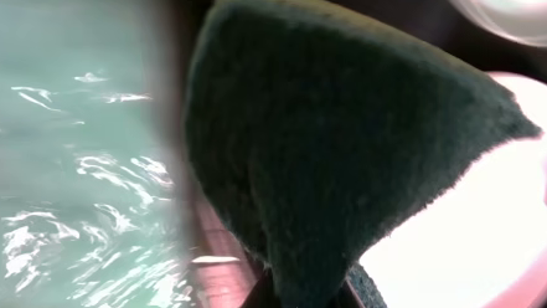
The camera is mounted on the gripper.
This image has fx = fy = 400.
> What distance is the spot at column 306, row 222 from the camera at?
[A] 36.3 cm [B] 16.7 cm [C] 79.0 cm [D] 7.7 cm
[D] 7.7 cm
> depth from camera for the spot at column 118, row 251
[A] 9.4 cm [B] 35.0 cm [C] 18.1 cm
[C] 18.1 cm
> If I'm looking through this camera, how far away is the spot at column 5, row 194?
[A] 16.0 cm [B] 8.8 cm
[A] 16.0 cm
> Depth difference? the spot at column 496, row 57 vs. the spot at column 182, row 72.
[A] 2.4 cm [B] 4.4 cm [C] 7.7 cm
[B] 4.4 cm
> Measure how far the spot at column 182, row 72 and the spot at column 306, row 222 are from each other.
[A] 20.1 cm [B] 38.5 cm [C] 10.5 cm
[C] 10.5 cm
